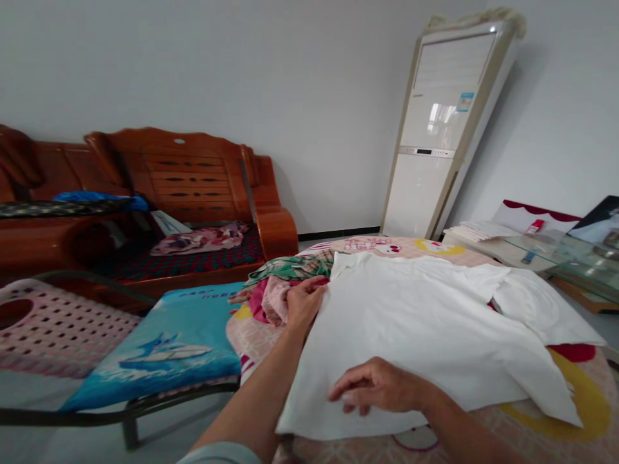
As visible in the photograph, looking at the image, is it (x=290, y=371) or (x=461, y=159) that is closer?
(x=290, y=371)

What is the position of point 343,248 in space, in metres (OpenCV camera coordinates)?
(0.136, 0.085, 0.809)

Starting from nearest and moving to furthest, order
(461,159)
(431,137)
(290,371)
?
(290,371), (461,159), (431,137)

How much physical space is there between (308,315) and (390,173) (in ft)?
4.938

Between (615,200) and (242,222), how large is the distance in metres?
1.995

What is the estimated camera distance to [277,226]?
1016mm

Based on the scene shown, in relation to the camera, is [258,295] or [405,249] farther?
[405,249]

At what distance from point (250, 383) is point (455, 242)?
1201mm

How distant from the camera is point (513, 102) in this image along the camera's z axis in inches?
35.33

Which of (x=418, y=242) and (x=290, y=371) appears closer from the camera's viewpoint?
(x=290, y=371)

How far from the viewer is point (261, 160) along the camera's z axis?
1366 millimetres

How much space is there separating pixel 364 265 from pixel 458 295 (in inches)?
11.93

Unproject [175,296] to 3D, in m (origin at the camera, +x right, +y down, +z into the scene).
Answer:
(-0.380, 0.260, 0.761)

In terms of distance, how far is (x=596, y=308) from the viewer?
606 mm

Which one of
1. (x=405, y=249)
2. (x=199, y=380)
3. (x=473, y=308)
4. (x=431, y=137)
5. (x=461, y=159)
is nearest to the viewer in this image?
(x=473, y=308)

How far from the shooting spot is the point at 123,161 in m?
1.316

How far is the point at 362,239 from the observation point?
0.860 m

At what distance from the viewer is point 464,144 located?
101.5 cm

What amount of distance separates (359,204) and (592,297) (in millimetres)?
1703

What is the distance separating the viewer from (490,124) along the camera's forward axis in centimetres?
101.1

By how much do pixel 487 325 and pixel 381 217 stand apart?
148.3cm

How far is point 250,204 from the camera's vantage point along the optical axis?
1390 mm

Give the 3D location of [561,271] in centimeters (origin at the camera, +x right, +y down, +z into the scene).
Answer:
(121.6, 25.4, 66.2)
